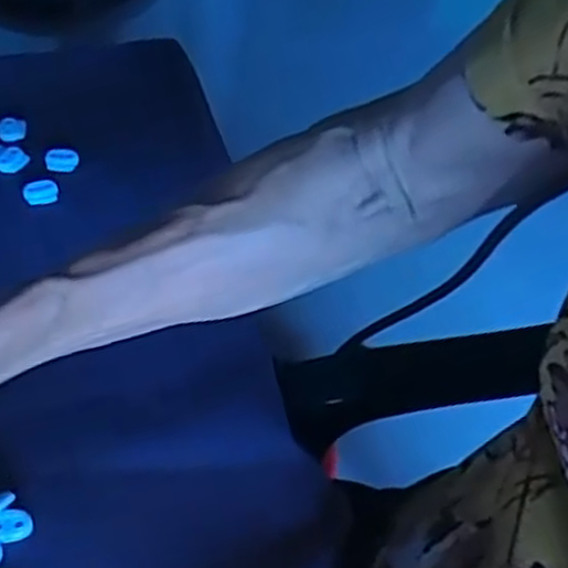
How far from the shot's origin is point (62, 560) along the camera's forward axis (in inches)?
14.36

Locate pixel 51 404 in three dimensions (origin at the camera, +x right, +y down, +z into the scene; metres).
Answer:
(-0.120, 0.062, 0.407)

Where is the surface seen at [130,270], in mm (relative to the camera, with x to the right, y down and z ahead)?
(-61, -5, 320)

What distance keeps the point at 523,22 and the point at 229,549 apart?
250mm

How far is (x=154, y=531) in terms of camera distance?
383mm

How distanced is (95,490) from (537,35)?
0.270 metres

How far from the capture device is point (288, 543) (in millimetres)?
386

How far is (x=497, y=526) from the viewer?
0.326 meters

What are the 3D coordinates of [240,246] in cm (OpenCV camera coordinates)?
(-1.9, -1.5, 34.4)

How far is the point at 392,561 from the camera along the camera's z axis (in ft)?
1.283

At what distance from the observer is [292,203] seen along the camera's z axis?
35.2cm

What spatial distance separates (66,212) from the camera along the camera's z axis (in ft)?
1.743

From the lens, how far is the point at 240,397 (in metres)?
0.434

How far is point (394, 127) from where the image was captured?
347 mm

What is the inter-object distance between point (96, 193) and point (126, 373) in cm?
16.5

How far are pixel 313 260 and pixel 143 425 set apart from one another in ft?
0.416
